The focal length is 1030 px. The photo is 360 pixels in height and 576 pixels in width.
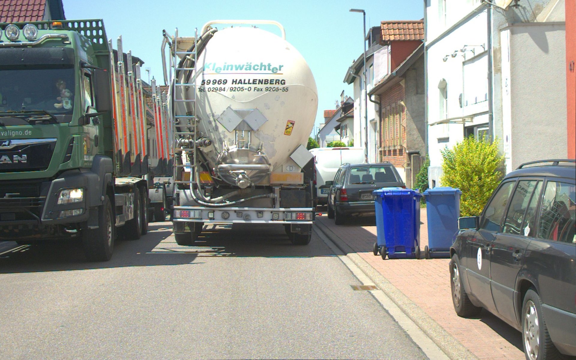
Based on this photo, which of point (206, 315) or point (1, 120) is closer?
point (206, 315)

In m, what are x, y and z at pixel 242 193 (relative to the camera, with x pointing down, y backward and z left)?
(0.27, -16.47, 0.70)

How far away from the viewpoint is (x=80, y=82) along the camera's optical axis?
16.3m

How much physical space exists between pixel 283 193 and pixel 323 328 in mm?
7421

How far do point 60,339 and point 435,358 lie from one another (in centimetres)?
317

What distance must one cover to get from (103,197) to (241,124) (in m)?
2.47

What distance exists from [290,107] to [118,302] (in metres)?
6.18

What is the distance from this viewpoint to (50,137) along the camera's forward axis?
15.0m

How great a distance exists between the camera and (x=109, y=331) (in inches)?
359

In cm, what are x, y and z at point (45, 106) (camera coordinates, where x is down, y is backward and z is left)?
(-111, -1653, 387)

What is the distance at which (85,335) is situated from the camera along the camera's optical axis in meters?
8.89

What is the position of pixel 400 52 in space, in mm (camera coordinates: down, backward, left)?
(-4903, -41071, -4590)

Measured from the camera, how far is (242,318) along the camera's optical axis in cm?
995

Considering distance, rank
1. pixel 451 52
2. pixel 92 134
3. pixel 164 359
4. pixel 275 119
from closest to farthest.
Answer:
pixel 164 359
pixel 92 134
pixel 275 119
pixel 451 52

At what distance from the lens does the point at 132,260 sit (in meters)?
16.0

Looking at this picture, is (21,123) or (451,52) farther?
(451,52)

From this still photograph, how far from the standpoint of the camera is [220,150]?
16.4 meters

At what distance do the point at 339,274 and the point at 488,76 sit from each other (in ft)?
36.3

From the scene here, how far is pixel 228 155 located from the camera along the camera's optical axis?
16.3m

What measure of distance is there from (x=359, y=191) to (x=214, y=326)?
48.1ft

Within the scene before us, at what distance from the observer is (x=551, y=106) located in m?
21.2

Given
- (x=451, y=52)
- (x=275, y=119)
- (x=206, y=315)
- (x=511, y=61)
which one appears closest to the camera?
(x=206, y=315)
